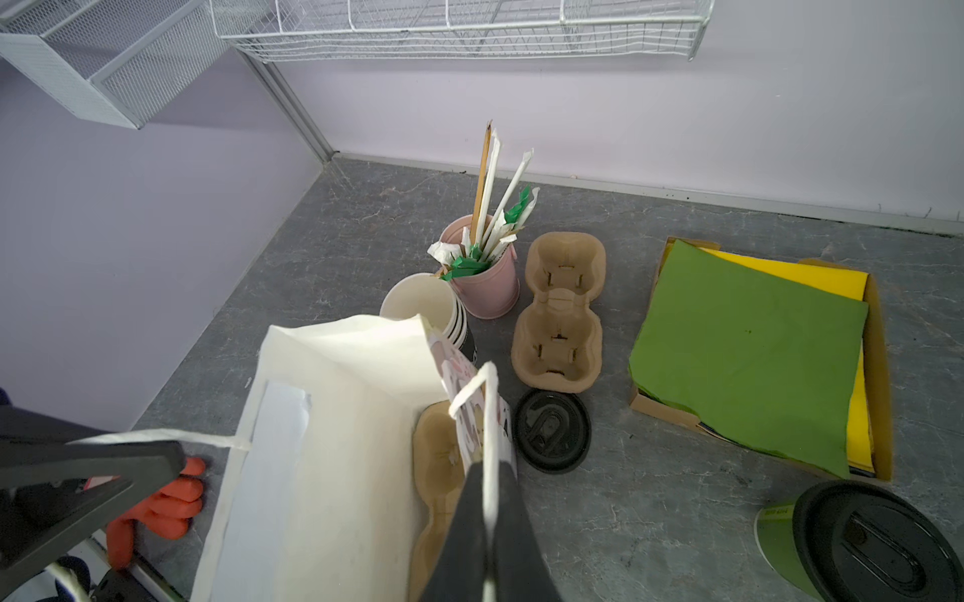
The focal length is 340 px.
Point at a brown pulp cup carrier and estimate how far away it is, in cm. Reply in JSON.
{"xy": [557, 341], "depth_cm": 45.3}
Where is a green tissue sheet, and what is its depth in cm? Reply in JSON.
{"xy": [744, 354], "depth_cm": 36.9}
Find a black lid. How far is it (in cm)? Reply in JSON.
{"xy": [554, 431], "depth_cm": 40.3}
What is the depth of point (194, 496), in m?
0.460
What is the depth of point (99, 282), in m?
0.533
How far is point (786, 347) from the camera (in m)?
0.363
